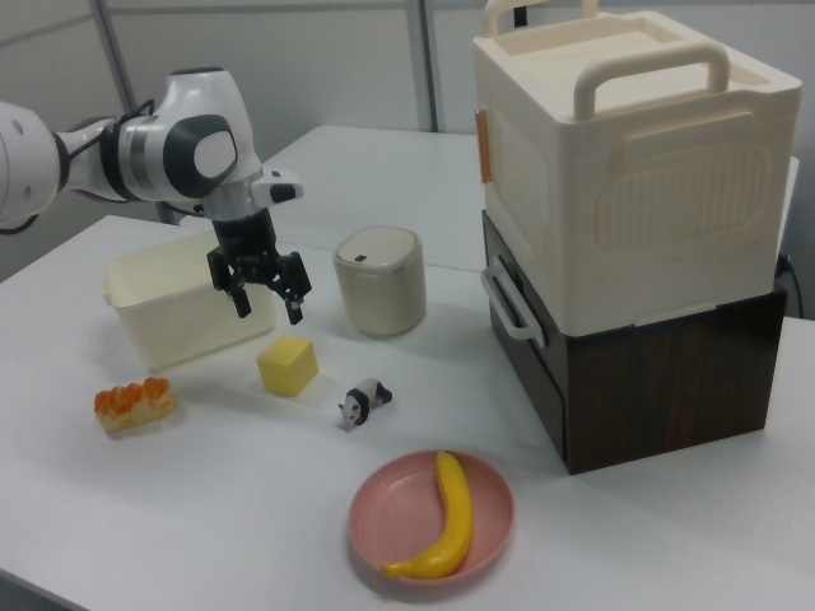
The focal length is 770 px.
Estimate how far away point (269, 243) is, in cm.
100.9
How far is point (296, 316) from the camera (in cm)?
105.0
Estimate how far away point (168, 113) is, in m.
0.859
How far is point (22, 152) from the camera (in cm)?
64.5
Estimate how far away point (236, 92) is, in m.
0.927
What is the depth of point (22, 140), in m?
0.647
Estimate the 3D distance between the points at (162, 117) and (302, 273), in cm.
26.8
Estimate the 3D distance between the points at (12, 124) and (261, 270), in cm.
41.6
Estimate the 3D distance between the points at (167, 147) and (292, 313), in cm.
29.9
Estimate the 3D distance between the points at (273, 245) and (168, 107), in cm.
22.6
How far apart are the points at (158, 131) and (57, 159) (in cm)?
16.9
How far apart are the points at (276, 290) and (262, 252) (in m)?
0.055
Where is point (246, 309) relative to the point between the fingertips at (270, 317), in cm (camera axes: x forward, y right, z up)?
1.9, -3.8, 1.1
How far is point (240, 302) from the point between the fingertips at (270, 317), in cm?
4.9
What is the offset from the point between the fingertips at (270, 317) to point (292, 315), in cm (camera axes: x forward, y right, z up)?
-3.9, 3.6, 0.4
